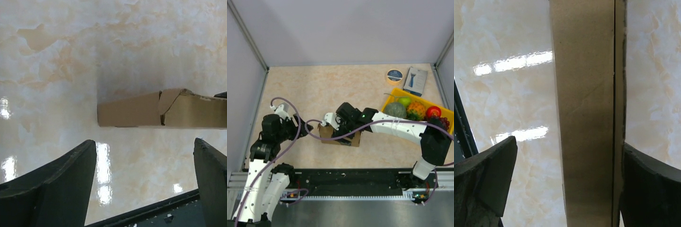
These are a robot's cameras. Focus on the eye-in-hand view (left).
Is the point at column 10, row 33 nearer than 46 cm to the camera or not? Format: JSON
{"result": true}

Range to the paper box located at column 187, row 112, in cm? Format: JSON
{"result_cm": 18.0}

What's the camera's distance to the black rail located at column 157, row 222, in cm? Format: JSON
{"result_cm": 36.9}

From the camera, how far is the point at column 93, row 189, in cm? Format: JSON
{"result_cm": 32.2}

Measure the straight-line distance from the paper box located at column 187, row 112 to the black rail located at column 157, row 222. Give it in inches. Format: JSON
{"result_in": 10.2}

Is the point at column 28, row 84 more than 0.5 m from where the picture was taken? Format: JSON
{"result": false}

